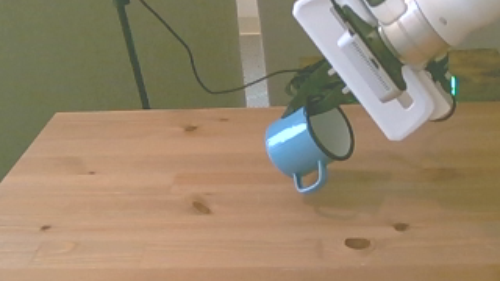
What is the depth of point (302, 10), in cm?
67.1
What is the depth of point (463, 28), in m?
0.628
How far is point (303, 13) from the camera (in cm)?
67.3
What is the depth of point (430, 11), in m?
0.615
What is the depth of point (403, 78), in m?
0.677
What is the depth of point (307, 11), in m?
0.671
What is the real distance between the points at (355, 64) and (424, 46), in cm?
8.6
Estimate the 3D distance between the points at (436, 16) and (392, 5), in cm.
4.6
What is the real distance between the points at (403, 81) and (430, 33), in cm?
7.2
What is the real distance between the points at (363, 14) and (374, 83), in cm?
8.0
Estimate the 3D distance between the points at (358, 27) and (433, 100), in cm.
11.5
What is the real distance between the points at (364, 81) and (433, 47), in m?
0.091
